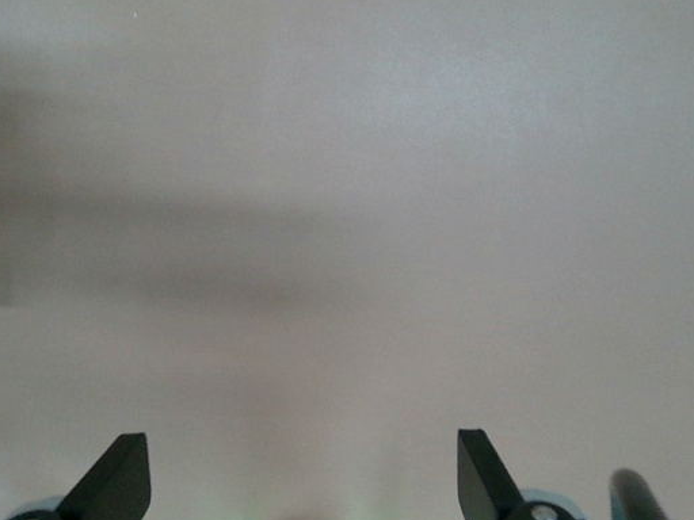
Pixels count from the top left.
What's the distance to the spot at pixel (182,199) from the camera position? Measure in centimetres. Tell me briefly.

Maybe 64.5cm.

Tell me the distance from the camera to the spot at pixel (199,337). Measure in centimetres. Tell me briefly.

I'd estimate 68.6cm.

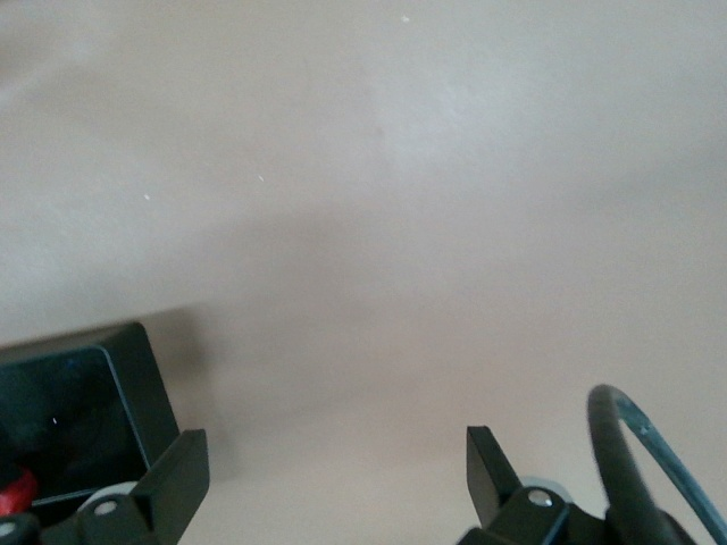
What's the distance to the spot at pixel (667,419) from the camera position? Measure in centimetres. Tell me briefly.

Maybe 61.5cm.

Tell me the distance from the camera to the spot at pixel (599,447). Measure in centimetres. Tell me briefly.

I'd estimate 11.7cm.

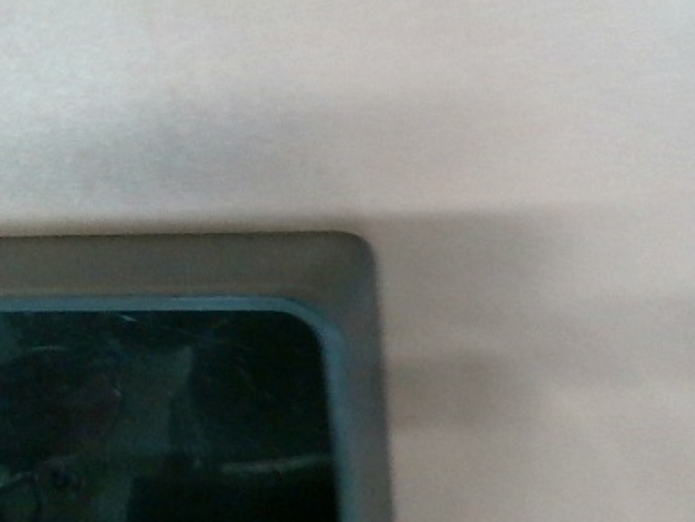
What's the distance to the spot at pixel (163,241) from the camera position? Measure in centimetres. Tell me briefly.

Maybe 26.0cm.

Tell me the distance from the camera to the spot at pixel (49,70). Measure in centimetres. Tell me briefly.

I'd estimate 27.4cm.

